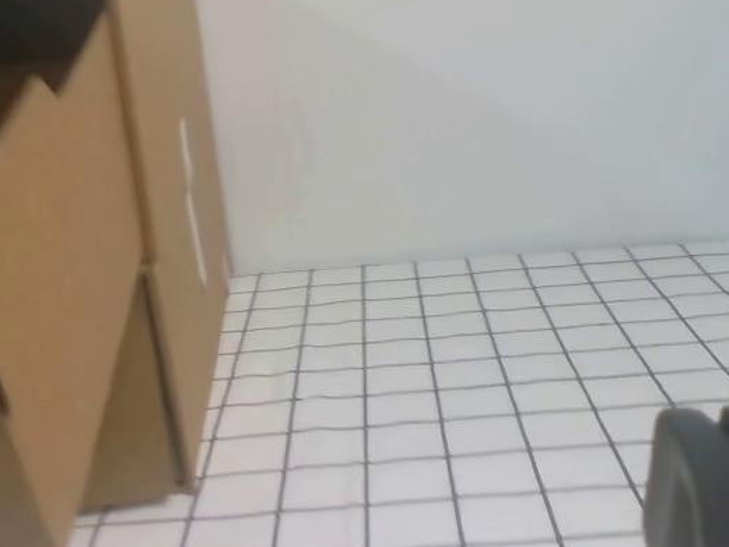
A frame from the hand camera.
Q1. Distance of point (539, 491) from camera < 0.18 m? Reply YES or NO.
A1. NO

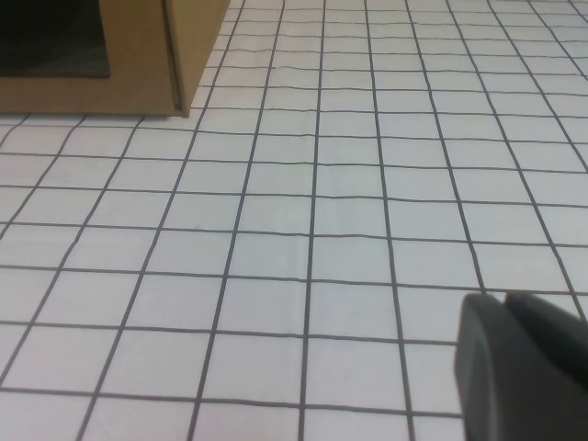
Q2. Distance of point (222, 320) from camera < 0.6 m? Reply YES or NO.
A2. YES

